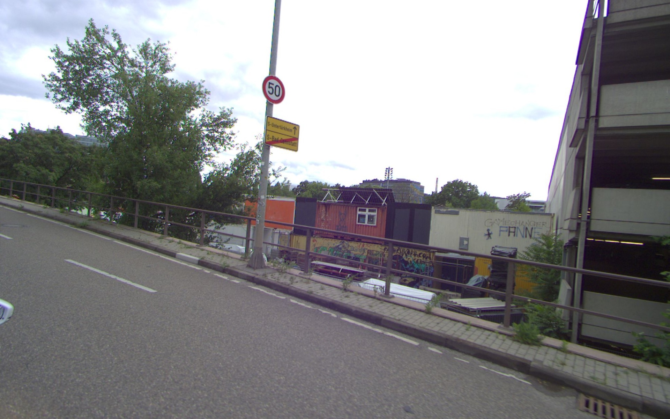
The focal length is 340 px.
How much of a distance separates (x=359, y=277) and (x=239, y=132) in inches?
390

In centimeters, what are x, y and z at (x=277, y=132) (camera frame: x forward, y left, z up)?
(758, 129, 182)

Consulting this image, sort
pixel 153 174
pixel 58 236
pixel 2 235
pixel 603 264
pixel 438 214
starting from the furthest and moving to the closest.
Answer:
pixel 603 264, pixel 438 214, pixel 153 174, pixel 58 236, pixel 2 235

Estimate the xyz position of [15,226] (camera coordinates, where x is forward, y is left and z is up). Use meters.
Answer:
(10.96, 10.21, -0.24)

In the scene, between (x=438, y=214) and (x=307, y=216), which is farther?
(x=307, y=216)

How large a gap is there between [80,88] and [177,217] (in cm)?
660

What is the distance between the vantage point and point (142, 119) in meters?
12.5

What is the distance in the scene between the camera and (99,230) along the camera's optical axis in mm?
11756

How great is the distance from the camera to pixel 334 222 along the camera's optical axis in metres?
26.7

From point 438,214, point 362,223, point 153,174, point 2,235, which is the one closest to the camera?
point 2,235

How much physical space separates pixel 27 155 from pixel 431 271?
1132 inches

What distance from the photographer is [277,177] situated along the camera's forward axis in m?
15.9

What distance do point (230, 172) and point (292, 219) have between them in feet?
44.9

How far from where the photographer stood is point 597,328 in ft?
31.6

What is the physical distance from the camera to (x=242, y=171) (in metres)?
15.0

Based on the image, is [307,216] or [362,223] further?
[307,216]

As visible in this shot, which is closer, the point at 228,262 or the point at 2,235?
the point at 228,262

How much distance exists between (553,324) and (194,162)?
14556 mm

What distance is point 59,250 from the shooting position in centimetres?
798

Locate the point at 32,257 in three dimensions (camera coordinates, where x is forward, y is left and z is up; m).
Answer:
(6.79, 6.00, -0.74)

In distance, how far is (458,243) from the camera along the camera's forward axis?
22.1 m

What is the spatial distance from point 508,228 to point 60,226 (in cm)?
2188

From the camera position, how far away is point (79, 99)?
14.3m
